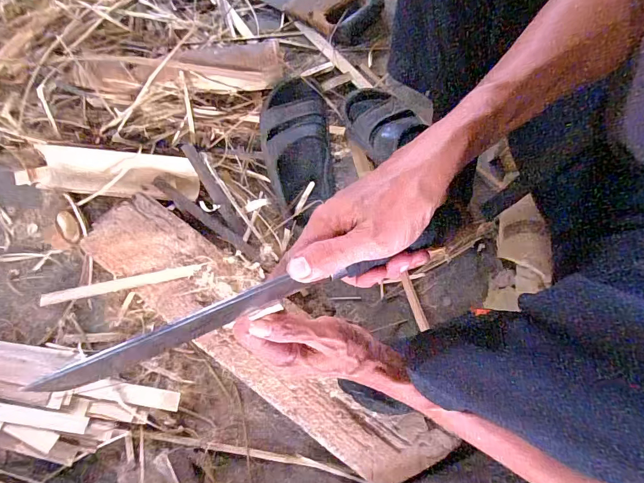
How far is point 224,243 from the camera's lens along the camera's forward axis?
0.557 meters

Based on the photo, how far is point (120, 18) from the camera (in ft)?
2.015

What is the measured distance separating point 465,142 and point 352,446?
39.3cm

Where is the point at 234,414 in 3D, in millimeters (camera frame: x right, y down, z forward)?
(-120, 237, 530)

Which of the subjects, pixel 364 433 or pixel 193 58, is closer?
pixel 364 433

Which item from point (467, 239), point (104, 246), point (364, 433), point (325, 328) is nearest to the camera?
point (325, 328)

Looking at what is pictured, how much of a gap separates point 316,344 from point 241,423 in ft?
0.961

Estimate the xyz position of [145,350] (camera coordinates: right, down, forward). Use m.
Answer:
(-0.250, 0.155, 0.540)

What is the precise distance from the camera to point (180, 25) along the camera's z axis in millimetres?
656

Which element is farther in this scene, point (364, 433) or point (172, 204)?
point (172, 204)

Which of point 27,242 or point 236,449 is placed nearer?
point 236,449

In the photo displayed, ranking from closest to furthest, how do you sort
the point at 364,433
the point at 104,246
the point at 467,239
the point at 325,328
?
the point at 325,328 → the point at 364,433 → the point at 104,246 → the point at 467,239

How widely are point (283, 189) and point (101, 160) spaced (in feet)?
0.914

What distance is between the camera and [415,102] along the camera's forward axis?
605 mm

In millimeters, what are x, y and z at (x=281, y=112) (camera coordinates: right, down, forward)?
(-61, -192, 567)

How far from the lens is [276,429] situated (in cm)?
52.7

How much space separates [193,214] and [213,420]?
0.292m

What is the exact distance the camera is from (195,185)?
59.2 centimetres

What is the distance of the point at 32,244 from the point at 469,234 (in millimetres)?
667

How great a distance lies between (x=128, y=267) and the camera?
0.542 m

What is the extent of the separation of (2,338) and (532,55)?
0.704 metres

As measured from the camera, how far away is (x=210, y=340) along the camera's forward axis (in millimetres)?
505

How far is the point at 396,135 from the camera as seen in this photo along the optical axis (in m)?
0.575
